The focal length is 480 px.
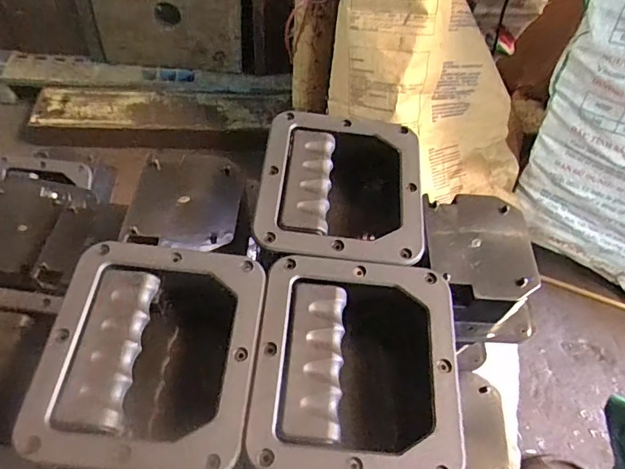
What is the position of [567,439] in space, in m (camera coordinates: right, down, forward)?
(0.443, 0.356, 0.837)

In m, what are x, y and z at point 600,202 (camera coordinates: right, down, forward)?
(0.537, -0.060, 0.898)

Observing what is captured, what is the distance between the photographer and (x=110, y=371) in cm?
30.6

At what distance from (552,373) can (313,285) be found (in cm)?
75.2

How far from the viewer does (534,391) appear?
0.89m

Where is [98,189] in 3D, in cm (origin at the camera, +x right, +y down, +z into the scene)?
(-35.3, -7.4, 79.4)

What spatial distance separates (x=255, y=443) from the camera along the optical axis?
0.29 metres

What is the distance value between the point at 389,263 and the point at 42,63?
1.11 meters

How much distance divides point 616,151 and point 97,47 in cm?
112.0

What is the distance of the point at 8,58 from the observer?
1.10 m

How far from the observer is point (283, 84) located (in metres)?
1.17

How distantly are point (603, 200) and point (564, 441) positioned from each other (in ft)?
1.44

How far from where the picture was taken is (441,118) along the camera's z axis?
0.87 m

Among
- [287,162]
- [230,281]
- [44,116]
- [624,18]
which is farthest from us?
[44,116]

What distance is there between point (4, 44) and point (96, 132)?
11.99 inches

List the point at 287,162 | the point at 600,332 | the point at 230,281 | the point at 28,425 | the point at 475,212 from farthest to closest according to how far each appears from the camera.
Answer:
the point at 600,332 → the point at 475,212 → the point at 287,162 → the point at 230,281 → the point at 28,425

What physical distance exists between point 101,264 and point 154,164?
6.52 inches

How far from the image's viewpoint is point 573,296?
0.96 meters

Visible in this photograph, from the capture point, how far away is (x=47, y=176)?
2.281ft

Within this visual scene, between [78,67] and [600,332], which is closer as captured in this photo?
[600,332]

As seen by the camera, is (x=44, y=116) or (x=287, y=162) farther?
(x=44, y=116)

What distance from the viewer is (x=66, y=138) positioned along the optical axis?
104.6 centimetres

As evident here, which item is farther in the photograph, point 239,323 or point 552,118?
point 552,118
